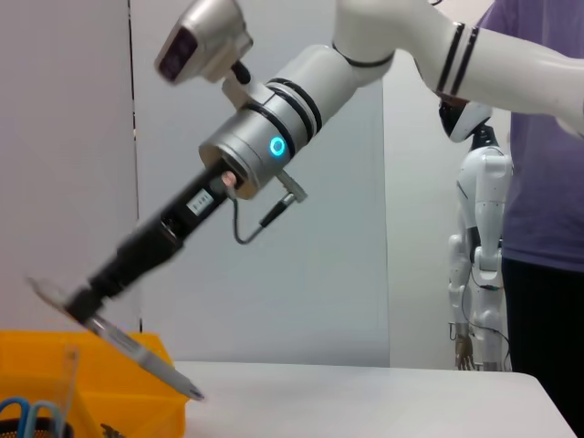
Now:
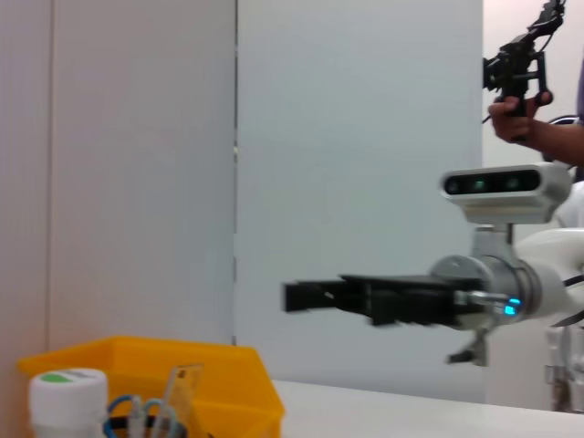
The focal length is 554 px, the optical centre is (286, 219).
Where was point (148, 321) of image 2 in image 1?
[44, 314]
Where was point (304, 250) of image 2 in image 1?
[211, 229]
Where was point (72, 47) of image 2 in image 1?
out of view
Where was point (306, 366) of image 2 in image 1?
[219, 345]
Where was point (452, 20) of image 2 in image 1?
out of view
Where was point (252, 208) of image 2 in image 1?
[154, 188]
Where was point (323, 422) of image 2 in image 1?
[236, 400]
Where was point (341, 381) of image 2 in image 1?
[255, 357]
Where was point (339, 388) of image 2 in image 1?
[253, 364]
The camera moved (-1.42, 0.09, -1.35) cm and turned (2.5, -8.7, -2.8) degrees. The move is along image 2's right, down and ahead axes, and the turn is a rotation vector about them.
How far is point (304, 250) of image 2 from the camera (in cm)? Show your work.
Match in image 1: (211, 229)
Lens distortion: small
Without the rotation = (211, 229) rotated by (-2.5, 8.7, 2.8) degrees = (295, 251)
Disparity in x = 295 - 304 = -9 px, too small to triangulate
Depth: about 89.8 cm
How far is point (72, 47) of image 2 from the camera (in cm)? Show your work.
Match in image 1: out of view, so can't triangulate
Depth: about 61.4 cm
